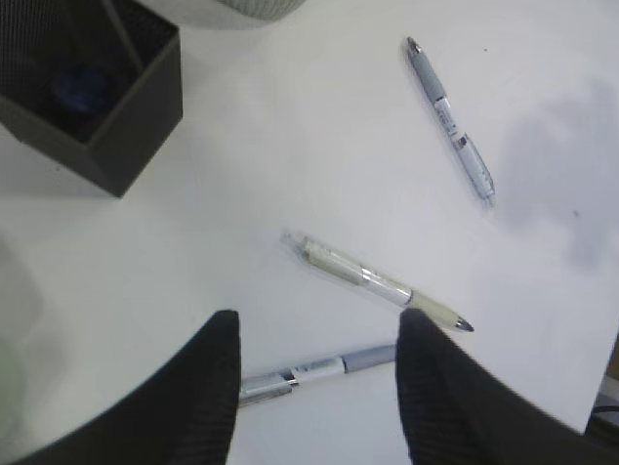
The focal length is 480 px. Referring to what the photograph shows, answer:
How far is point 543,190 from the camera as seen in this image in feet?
1.269

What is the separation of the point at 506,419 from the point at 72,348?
27.1 centimetres

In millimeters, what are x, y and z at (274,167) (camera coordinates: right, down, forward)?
(-24, -45, 332)

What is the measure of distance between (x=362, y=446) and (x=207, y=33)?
0.299 meters

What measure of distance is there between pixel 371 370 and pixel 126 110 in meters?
0.223

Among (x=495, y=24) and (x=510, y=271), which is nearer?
(x=510, y=271)

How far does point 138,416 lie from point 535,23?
45.4 centimetres

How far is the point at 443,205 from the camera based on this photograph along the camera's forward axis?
361mm

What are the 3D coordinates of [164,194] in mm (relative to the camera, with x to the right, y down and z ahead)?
(-94, -24, 311)

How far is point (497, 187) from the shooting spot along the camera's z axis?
37.6cm

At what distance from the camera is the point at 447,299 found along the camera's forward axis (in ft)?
1.150

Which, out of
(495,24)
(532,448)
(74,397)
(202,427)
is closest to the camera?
(532,448)

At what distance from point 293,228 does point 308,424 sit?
127mm

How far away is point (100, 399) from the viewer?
0.284m

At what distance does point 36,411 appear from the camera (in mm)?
275

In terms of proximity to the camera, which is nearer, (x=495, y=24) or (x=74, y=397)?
(x=74, y=397)

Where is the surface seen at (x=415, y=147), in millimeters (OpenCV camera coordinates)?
(81, -65, 363)

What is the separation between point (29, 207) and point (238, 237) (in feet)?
0.409

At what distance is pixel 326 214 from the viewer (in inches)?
13.23

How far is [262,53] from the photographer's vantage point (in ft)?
1.128

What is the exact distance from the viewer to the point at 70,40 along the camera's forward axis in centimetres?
27.0

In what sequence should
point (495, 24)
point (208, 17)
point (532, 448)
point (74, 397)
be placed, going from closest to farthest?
point (532, 448) < point (74, 397) < point (208, 17) < point (495, 24)

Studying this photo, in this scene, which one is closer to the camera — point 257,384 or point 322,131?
point 257,384
